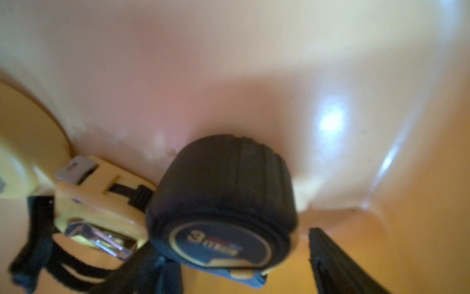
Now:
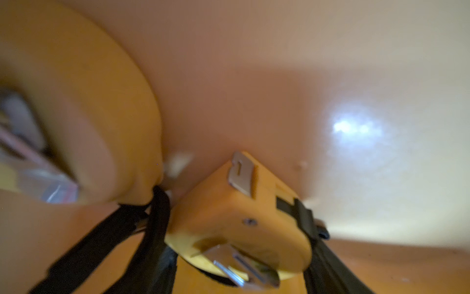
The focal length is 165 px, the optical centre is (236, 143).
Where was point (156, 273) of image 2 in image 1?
on the gripper
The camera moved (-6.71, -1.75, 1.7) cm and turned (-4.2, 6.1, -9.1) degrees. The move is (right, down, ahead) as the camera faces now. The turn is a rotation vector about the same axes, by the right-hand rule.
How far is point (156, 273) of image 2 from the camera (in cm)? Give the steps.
Match in image 1: it moves with the camera, so can't triangulate
Depth: about 6.9 cm
